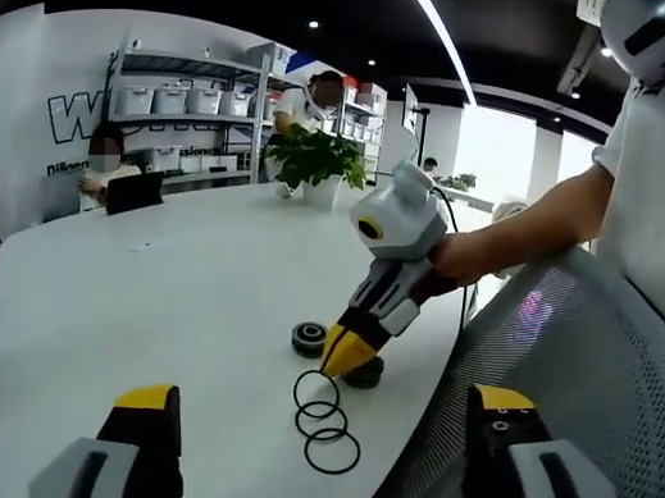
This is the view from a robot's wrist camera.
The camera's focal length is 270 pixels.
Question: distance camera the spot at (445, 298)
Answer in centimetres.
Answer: Depth: 42.9 cm.

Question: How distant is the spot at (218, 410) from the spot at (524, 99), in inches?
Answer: It comes to 228.0 in.

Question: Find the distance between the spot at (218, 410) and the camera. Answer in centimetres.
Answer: I'd say 18.8 cm.

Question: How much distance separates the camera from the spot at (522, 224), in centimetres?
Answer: Maybe 24.6 cm.

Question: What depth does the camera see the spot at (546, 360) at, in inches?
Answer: That's 6.6 in.

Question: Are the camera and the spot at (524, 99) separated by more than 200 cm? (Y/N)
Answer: Y

